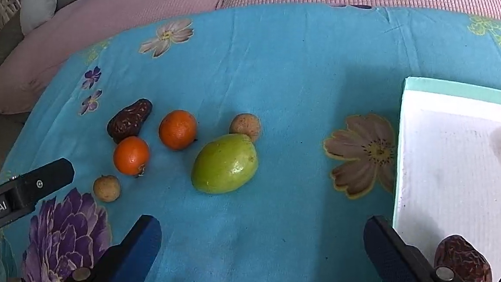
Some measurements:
To be in the horizontal centre of the wrist-camera image, the white tray at column 456, row 158 would need to be nudged to the left.
direction to move the orange at column 178, row 127 to reach the white tray at column 456, row 158, left or right: right
To place the white tray at column 456, row 158 at the green fruit at column 226, row 162, the robot would have to move it horizontally to the left in the image.
